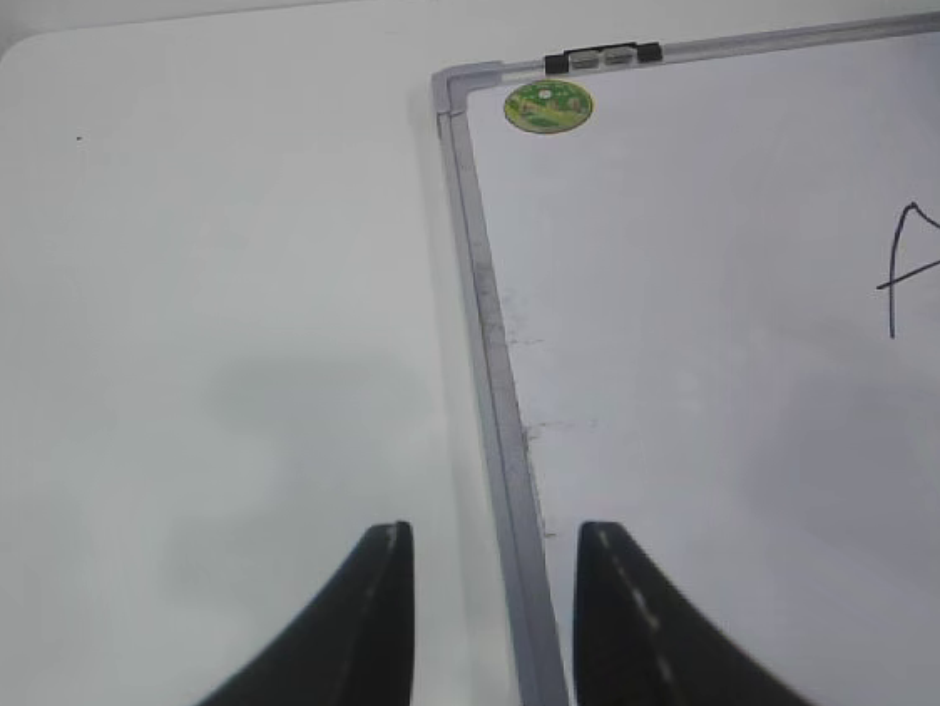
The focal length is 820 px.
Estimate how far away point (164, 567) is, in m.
0.34
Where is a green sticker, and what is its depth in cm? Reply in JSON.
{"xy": [542, 107], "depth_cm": 51.3}
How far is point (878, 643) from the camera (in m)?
0.30
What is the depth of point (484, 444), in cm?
36.3
